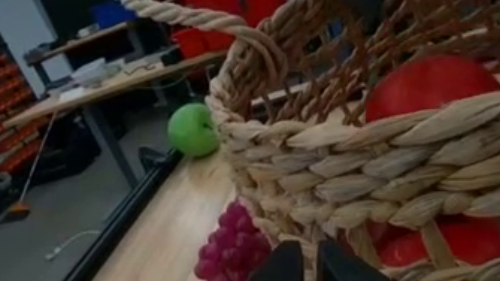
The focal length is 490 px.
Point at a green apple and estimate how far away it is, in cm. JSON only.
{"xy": [191, 133], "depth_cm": 73.1}
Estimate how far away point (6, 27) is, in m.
5.069
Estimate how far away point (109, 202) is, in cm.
351.1
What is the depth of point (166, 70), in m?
2.442
